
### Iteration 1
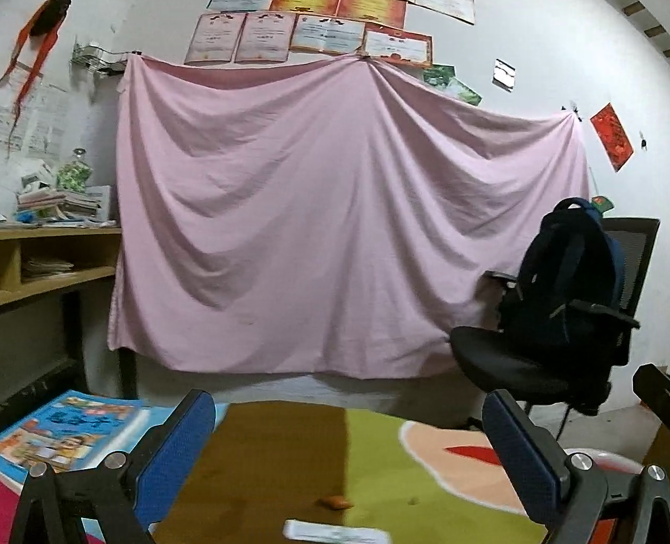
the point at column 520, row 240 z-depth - 43 inches
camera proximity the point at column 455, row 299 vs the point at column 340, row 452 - The point at column 340, row 452
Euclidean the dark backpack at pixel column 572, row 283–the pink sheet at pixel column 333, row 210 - 29 inches

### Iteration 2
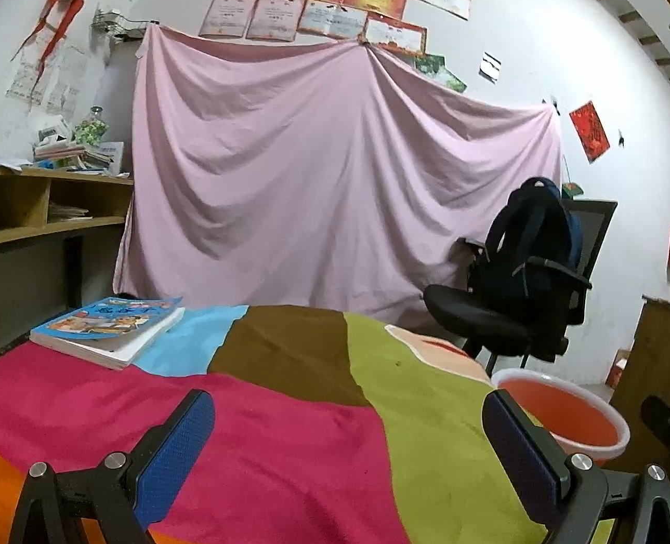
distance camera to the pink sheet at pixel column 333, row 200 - 46 inches
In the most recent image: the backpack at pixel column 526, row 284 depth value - 31 inches
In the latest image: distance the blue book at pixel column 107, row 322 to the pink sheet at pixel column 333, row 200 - 38 inches
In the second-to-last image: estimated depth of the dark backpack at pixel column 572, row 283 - 24 inches
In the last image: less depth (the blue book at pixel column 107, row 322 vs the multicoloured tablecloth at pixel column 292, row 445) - The multicoloured tablecloth
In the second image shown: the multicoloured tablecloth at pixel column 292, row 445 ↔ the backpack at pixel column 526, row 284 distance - 33 inches
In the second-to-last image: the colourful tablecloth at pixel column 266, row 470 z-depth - 10 inches
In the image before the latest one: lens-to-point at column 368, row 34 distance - 39 inches
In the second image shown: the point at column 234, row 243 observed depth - 44 inches
